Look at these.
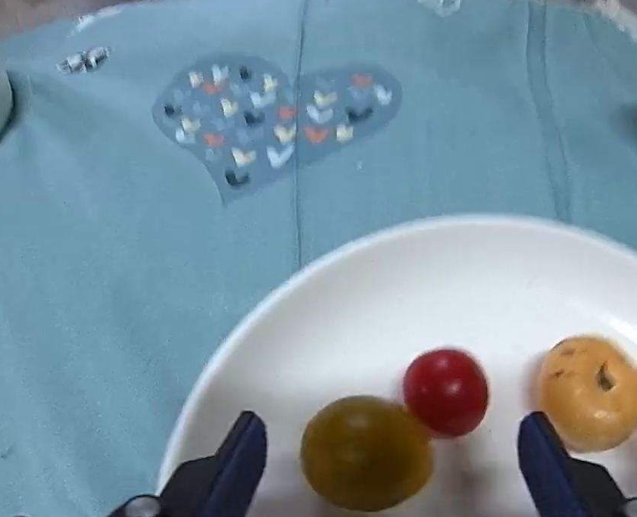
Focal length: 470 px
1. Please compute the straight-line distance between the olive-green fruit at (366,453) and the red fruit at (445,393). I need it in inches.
Roughly 1.5 inches.
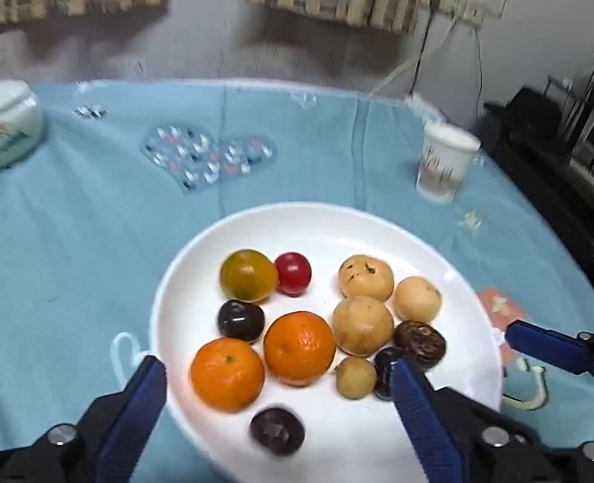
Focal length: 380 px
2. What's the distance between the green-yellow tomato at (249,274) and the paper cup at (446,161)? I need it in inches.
Roughly 11.1 inches.
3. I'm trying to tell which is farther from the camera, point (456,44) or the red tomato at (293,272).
Point (456,44).
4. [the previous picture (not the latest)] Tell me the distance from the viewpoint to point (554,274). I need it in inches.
Roughly 7.2 inches.
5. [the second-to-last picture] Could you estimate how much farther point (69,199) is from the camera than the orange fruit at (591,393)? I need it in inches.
Roughly 4.3 inches.
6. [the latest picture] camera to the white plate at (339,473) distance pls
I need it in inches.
Roughly 7.6 inches.
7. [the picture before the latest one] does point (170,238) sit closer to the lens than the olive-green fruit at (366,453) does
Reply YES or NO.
NO.
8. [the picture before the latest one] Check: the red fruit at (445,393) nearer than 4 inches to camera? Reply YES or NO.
NO.
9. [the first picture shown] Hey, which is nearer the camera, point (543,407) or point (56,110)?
Point (543,407).
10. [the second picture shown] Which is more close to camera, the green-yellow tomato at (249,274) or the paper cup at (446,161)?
The green-yellow tomato.
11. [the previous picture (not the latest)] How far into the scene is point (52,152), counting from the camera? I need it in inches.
Roughly 10.8 inches.
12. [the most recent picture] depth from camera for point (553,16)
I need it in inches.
Roughly 37.7 inches.
